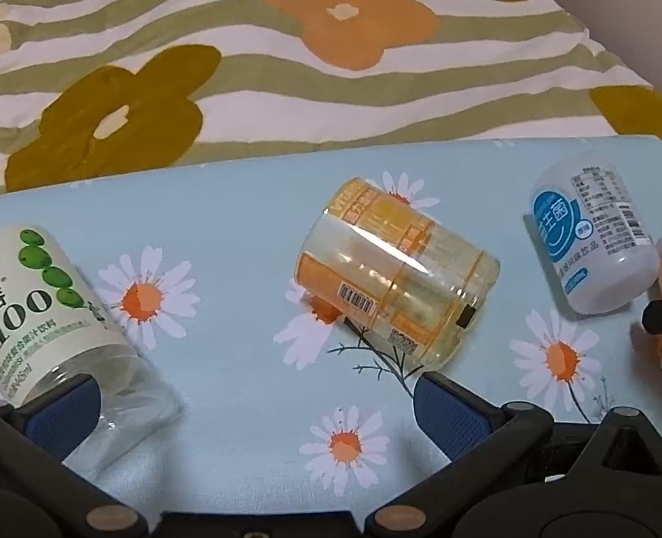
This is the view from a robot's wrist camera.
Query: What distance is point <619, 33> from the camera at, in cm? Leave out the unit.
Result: 78.4
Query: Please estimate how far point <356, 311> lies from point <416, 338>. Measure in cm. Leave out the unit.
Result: 2.9
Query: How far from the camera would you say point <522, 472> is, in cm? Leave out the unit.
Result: 8.4
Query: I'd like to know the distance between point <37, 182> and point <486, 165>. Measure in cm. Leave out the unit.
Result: 48.4
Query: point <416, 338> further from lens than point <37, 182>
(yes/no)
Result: No
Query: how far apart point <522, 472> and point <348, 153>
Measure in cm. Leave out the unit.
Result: 24.4
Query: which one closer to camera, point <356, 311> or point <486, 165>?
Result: point <356, 311>
